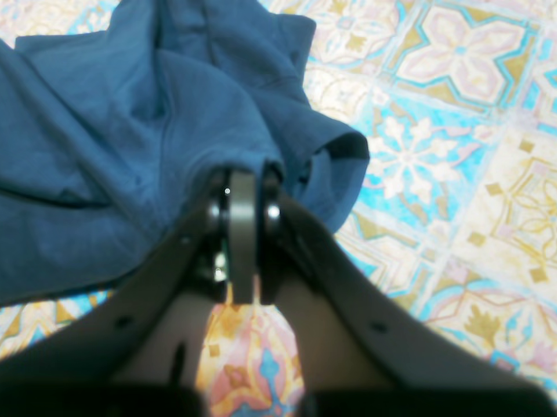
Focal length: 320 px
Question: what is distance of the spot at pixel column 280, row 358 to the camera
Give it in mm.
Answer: 200 millimetres

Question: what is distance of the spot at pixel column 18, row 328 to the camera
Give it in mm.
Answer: 240 millimetres

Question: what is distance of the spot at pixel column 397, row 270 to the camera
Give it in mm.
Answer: 203 millimetres

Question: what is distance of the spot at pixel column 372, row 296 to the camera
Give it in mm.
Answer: 68 millimetres

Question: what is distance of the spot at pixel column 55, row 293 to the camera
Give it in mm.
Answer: 238 millimetres

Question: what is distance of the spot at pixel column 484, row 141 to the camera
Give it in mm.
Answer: 218 millimetres

